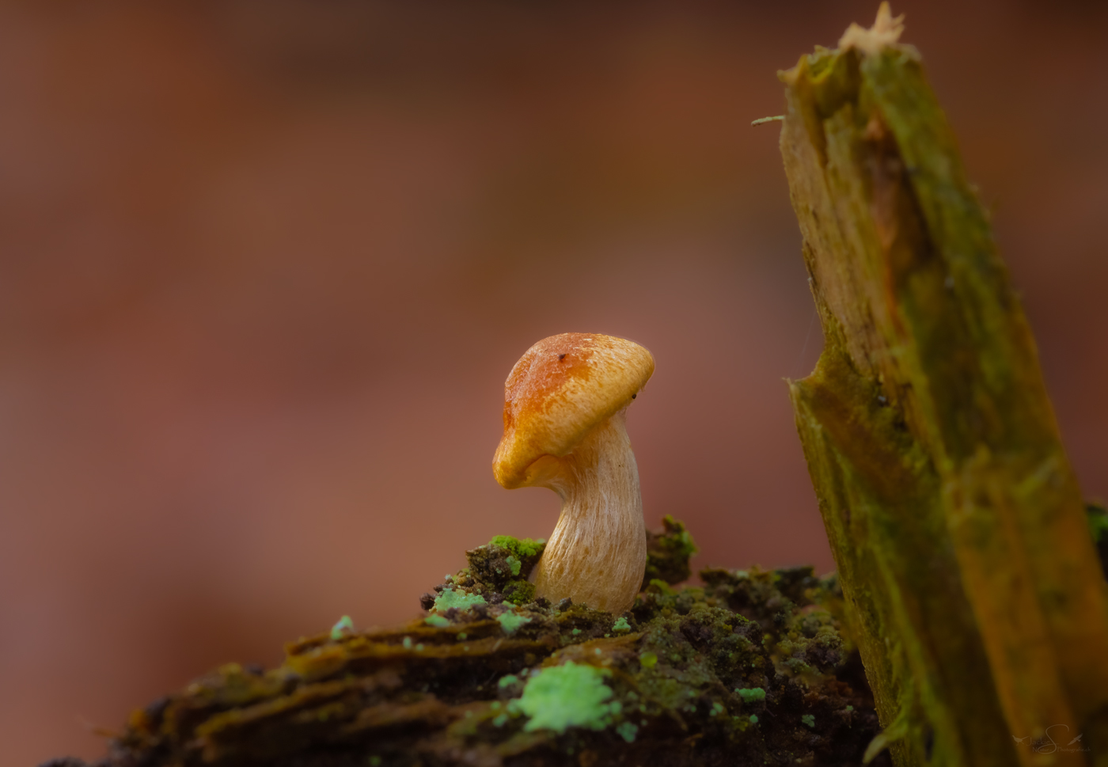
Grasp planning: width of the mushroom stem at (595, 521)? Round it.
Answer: 1 centimeter.
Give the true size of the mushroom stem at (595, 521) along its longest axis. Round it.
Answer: 2 centimeters.
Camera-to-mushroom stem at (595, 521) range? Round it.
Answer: 8 centimeters.
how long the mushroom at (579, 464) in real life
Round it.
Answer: 3 centimeters.
